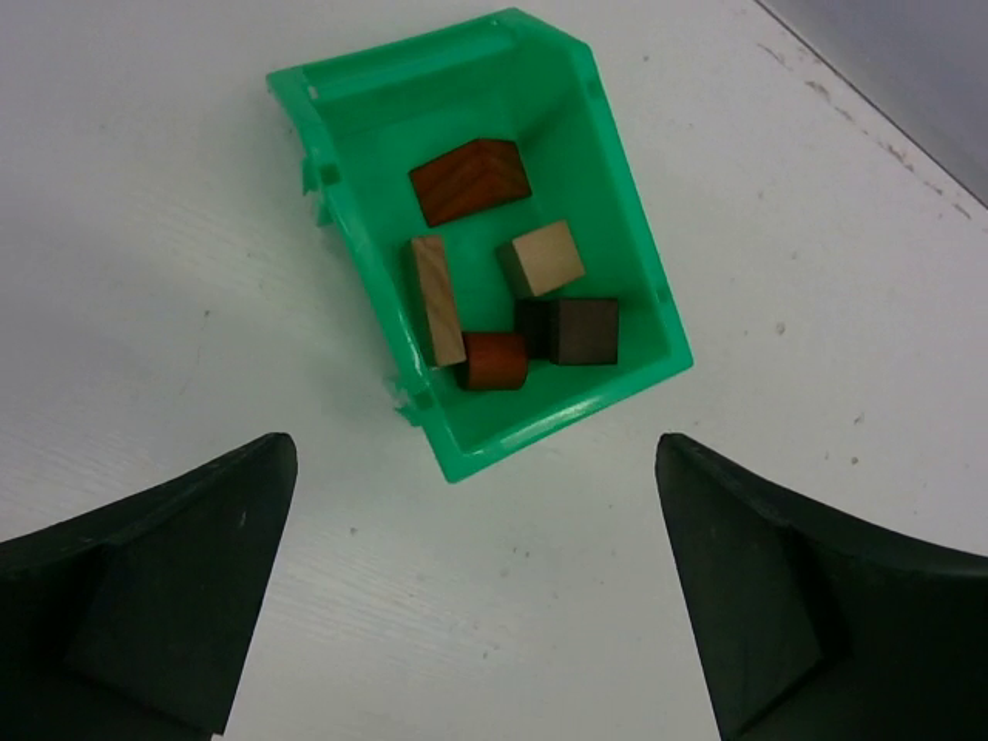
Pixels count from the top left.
Query: What is the camera-frame offset (left/right, up/down, forward/back) of the dark brown cube seen at [585, 331] relative to the tan cube seen at [541, 257]?
(a) 1.9 cm right, 3.8 cm down, 2.5 cm back (b) 1.9 cm right, 3.8 cm up, 2.5 cm back
Result: (a)
Query: If the dark brown cube seen at [585, 331] stays put, which way does the tan bar seen at [436, 298] go to reach it, right or left?
(a) right (b) left
Result: (a)
Query: Tell me whether the tan bar seen at [436, 298] needs to go down or up in the image to reach the reddish-brown wedge seen at [471, 181].
(a) down (b) up
Result: (b)
Query: I'm curious, is the reddish-brown wedge seen at [471, 181] narrower than 5.8 cm?
(a) No (b) Yes
Result: (b)
